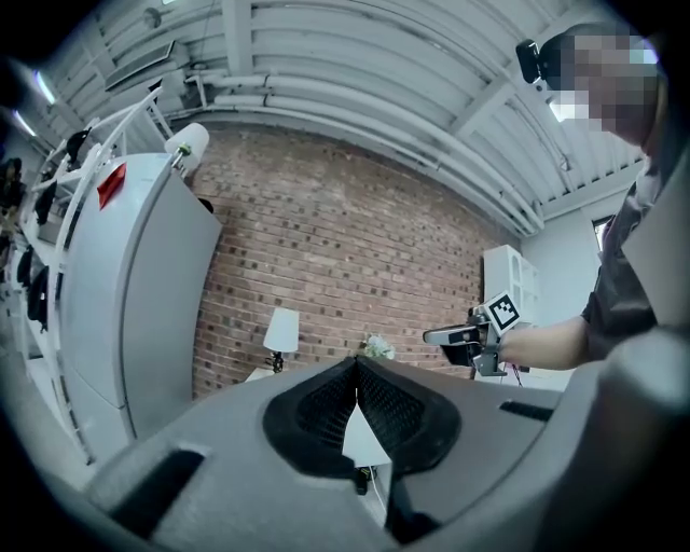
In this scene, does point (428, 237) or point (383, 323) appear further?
point (428, 237)

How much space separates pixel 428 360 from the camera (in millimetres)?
1072

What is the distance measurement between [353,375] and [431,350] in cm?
127.4

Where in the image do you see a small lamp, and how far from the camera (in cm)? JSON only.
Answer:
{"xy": [281, 331], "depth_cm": 65.4}

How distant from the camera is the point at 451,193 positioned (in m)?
1.403

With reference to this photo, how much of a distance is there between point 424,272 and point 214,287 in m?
1.406

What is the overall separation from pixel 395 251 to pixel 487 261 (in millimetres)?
980

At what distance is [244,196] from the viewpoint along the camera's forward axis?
90.6 cm

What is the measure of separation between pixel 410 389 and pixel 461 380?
0.102ft

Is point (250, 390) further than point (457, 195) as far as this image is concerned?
No

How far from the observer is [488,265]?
1231mm

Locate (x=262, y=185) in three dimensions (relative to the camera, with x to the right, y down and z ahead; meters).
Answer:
(-0.579, -0.612, 0.946)

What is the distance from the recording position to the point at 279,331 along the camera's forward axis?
0.651 meters

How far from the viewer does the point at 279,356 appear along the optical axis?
689mm

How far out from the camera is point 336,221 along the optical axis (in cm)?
104.1

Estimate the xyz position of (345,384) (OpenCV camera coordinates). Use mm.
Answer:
(-2, 66, 89)

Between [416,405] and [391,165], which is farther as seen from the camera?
[391,165]

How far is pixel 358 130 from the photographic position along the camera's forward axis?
1005 millimetres
